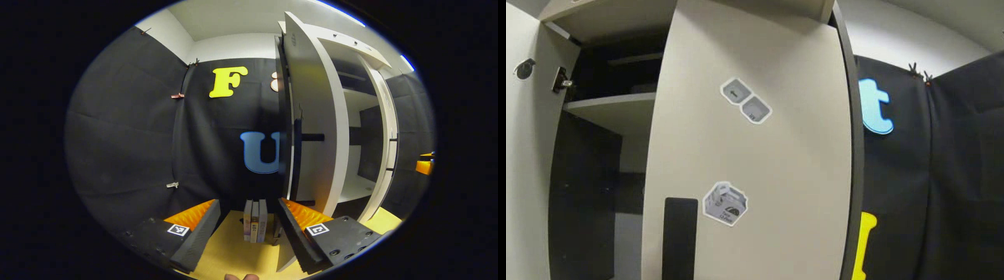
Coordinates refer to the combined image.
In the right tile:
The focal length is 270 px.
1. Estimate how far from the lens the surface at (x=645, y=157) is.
Roughly 68.3 centimeters.
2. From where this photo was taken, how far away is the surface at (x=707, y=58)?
The surface at (x=707, y=58) sits about 34.8 centimeters away.
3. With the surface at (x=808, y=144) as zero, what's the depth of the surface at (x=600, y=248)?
The surface at (x=600, y=248) sits 16.6 centimeters further back.
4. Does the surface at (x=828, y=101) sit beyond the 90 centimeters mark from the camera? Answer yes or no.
No
